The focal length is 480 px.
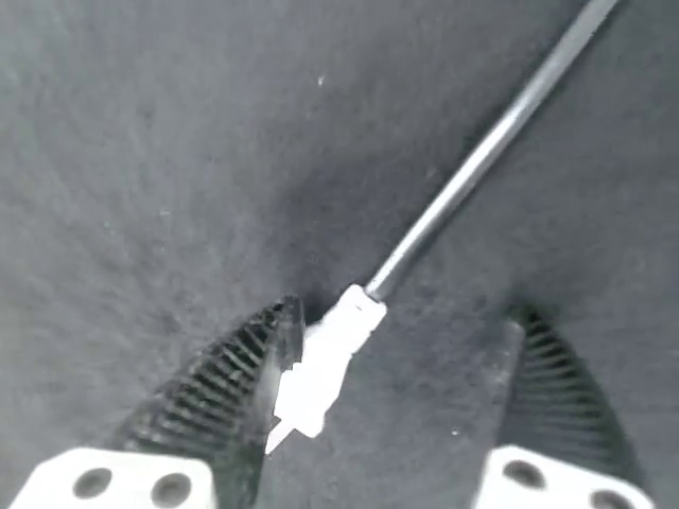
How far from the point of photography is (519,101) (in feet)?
0.32

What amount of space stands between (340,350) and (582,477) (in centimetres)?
6.2

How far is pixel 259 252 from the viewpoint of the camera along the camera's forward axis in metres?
0.12

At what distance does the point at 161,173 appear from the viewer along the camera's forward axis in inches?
4.48

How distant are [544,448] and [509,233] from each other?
0.05 meters

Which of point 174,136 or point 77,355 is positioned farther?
point 77,355

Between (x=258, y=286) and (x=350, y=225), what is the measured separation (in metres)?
0.03

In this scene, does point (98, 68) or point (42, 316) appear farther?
point (42, 316)

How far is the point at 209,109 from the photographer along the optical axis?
0.350 feet

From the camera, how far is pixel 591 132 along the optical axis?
100 millimetres

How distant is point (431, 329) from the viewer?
12.2 cm

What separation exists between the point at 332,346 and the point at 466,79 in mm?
70

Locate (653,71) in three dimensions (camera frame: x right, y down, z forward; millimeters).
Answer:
(62, -35, 94)

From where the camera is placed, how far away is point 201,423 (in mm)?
86

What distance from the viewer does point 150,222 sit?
11.9cm

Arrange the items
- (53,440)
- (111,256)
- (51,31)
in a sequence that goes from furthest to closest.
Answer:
(53,440) > (111,256) > (51,31)

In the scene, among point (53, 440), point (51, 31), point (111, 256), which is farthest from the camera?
point (53, 440)

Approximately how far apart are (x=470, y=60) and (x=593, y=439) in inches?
2.90

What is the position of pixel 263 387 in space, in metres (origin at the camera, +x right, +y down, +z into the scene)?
(-0.015, 0.029, 0.100)

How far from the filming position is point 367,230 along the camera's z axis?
4.49 inches

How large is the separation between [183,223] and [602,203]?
96 mm

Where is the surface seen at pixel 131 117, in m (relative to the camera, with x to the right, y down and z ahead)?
(-0.046, -0.030, 0.109)

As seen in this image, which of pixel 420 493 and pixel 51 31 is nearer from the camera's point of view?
pixel 51 31
